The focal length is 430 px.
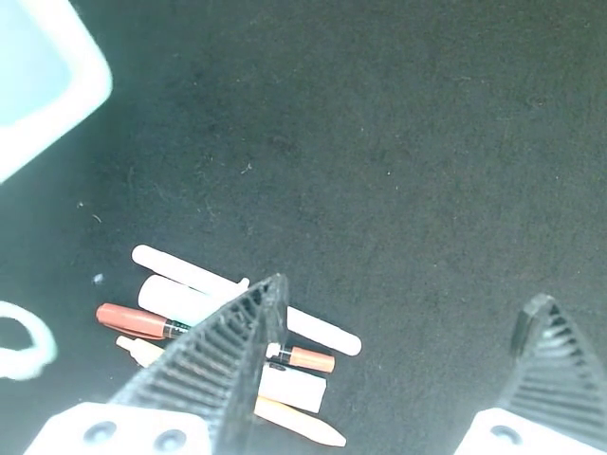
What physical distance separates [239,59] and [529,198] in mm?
192

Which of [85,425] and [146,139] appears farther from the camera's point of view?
[146,139]

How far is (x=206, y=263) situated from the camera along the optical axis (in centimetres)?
25.7

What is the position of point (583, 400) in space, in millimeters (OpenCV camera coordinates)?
(69, 44, 104)

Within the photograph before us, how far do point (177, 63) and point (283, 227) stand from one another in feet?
0.398

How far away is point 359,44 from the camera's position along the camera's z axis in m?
0.264

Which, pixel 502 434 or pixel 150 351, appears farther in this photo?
pixel 150 351

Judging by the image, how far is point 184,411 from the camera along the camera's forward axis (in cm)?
10.8

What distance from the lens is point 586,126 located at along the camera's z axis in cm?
25.3

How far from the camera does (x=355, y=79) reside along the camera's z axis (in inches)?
10.32

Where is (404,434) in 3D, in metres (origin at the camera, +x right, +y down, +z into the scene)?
(0.060, 0.122, 0.248)

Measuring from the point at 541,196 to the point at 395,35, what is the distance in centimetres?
12.9

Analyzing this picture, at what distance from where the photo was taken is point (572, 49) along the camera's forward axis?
0.256 m

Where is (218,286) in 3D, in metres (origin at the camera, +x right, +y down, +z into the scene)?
(-0.046, 0.038, 0.246)

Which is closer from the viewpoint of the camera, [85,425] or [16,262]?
[85,425]

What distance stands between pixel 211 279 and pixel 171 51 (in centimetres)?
14.3

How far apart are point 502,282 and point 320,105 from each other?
14.9cm

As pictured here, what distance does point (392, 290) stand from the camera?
0.829 feet

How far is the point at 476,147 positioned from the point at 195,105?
17.1cm

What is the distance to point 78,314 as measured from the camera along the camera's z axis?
0.258 m

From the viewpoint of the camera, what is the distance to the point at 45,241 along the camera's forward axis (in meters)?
0.262
